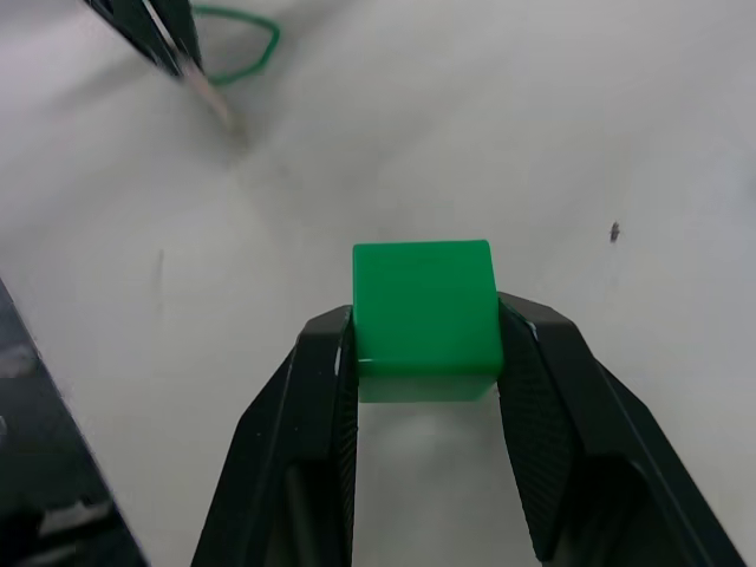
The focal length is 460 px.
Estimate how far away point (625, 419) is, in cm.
6.1
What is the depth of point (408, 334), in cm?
8.6
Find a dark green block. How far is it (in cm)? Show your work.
Position in the image: (424, 317)
Endpoints: (424, 242), (430, 401)
Size in the image = √((430 - 424)² + (401 - 242)²) = 159 px
Real size ≈ 3.3 cm
Depth = focal length · real size / size in the image = 460 · 3.3 / 159 = 9.5 cm
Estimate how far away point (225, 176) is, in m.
0.17
